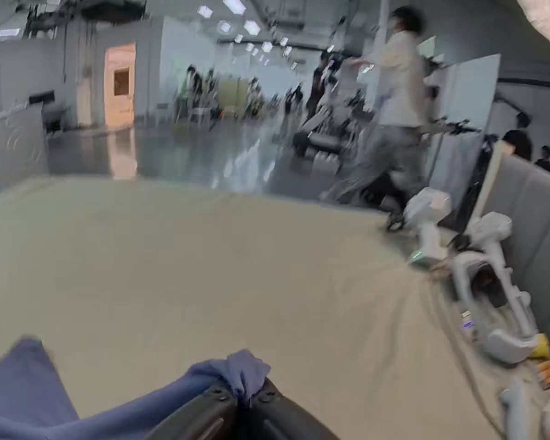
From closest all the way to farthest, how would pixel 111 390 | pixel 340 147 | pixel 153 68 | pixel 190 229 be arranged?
pixel 111 390, pixel 190 229, pixel 340 147, pixel 153 68

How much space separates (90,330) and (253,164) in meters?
3.028

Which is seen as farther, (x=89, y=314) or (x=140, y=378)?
(x=89, y=314)

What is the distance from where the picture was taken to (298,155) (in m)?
3.840

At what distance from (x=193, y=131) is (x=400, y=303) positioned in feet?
17.538

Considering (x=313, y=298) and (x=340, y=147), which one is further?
(x=340, y=147)

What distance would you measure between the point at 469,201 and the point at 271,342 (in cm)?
259.5

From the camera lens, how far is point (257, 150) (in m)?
3.945

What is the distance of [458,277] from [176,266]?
0.598 meters

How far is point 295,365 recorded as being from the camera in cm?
30.9

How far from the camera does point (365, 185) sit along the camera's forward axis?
7.768 ft

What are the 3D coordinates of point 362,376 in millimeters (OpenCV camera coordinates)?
(128, 210, 303)

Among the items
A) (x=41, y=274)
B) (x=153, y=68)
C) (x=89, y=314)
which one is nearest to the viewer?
(x=89, y=314)

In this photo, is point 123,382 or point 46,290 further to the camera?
point 46,290

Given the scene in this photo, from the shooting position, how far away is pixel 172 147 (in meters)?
3.766

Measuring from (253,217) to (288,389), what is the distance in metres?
0.468

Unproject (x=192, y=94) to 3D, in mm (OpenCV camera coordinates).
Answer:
(-1917, -3171, 5811)

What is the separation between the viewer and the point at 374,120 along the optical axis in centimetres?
355.3

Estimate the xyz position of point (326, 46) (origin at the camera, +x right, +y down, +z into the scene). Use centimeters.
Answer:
(131.9, -423.5, 545.7)

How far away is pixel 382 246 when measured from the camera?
65.4 cm

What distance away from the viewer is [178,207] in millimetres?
683

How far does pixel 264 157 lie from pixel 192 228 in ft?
10.193

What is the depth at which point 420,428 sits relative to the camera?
0.757ft
